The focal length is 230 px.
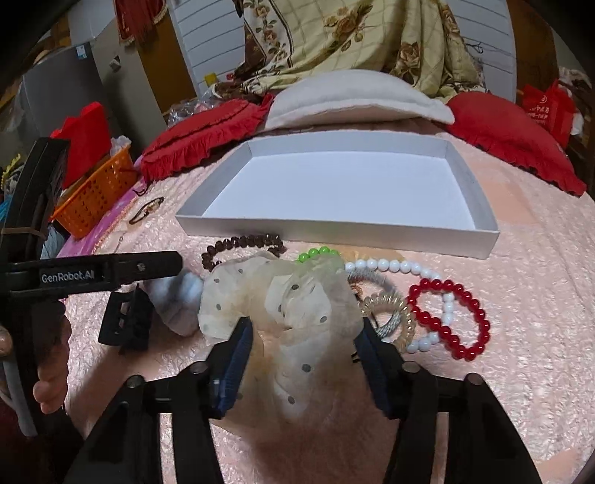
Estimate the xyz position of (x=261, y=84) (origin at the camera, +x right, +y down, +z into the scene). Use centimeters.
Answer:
(-14.7, -69.9, 68.1)

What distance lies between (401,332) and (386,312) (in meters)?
0.020

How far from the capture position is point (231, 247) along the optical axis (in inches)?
8.93

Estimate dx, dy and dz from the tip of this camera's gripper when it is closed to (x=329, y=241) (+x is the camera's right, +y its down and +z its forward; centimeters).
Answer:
(2.5, -5.7, 7.1)

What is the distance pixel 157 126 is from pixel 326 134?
59.85 inches

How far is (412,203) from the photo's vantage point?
0.711 feet

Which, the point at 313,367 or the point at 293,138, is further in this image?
the point at 293,138

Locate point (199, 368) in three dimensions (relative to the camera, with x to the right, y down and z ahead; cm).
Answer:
(-3.8, 3.9, 7.5)

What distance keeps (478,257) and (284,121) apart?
1.363 ft

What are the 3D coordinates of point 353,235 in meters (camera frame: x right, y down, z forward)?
(0.044, -0.024, 0.186)

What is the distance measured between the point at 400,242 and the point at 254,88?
90.7cm

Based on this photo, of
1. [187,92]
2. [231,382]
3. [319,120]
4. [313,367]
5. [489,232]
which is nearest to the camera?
[231,382]

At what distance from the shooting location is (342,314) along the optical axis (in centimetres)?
10.5

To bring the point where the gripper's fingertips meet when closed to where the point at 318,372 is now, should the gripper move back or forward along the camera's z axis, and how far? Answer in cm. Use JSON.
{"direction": "back", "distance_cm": 2.9}

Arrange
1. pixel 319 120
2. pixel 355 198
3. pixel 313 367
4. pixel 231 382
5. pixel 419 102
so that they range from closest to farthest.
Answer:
pixel 231 382, pixel 313 367, pixel 355 198, pixel 419 102, pixel 319 120

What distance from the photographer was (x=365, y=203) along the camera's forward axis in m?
0.228

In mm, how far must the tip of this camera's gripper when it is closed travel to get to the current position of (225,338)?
48

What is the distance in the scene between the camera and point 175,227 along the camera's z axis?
277 millimetres

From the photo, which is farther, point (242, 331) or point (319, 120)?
point (319, 120)

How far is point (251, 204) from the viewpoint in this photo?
26.8cm

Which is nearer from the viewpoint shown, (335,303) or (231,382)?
(231,382)

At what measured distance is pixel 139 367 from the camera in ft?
0.511

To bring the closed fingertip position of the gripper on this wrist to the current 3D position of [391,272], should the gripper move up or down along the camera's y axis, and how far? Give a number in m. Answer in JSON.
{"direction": "up", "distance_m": 0.031}

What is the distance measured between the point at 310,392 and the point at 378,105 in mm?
433

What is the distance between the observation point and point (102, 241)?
1.101ft

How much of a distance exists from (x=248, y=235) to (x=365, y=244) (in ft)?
0.370

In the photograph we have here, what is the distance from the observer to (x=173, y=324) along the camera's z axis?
0.156 metres
